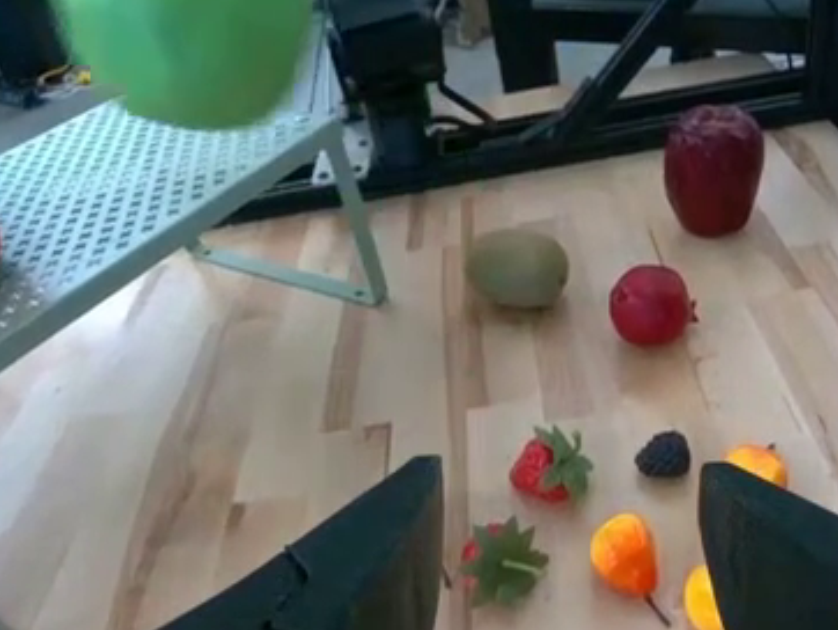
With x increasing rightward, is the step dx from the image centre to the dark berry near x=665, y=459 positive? yes
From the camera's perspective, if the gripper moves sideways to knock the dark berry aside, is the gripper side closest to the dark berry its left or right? right
